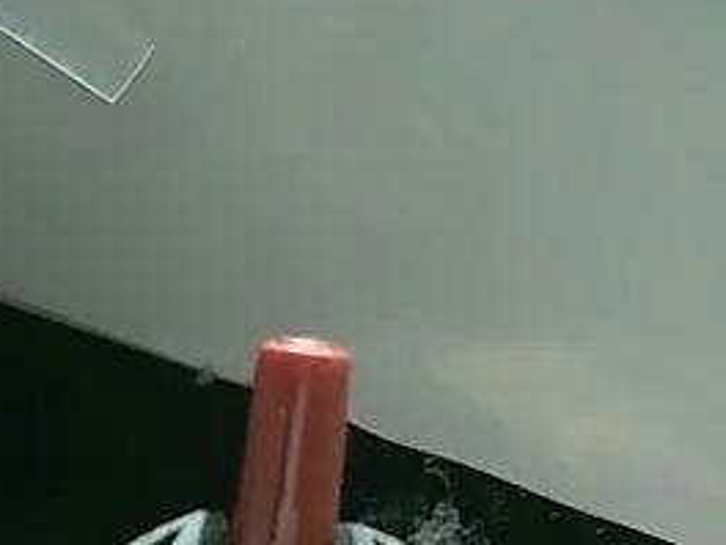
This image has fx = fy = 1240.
**Order the red-brown cap at <287, 461> and point <584, 271> by distance to the camera: which is closest?**
red-brown cap at <287, 461>

**Give me the range from the camera to point <163, 389>. (Unit: meters) Digits only.**
0.541

**How distant is point <639, 45> from the red-brown cap at <287, 461> in meters? Digits only.**
0.236

**distance from point <108, 494> to point <163, 389> in meters? Digits only.**
0.064

**Which has the larger distance to the camera, point <639, 45> or point <422, 205>?**
point <422, 205>

**Less than 0.77 meters between the lens and point <108, 494>?**
yes

**Tell me the distance from the viewpoint to point <611, 136>. (Unit: meters) Digits only.**
0.358

